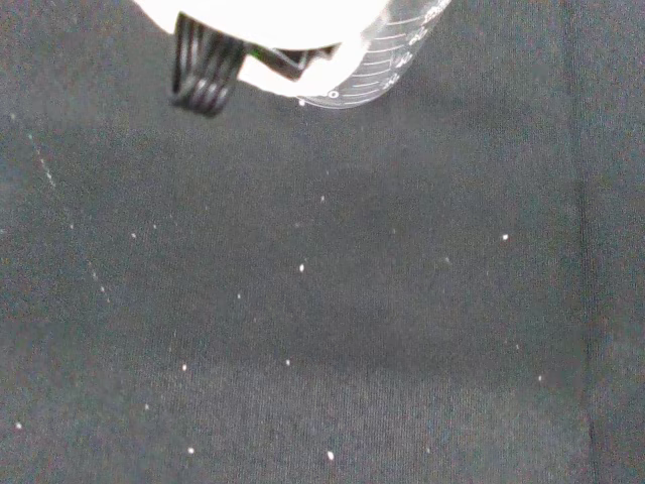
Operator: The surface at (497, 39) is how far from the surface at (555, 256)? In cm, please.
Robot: Somewhere around 7.4 cm.
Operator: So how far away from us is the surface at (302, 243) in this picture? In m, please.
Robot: The depth is 0.176 m.
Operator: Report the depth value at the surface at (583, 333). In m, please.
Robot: Maybe 0.181 m.
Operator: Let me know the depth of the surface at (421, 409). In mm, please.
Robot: Close to 169 mm.
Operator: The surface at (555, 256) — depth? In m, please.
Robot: Depth: 0.186 m.
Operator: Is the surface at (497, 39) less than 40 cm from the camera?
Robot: Yes
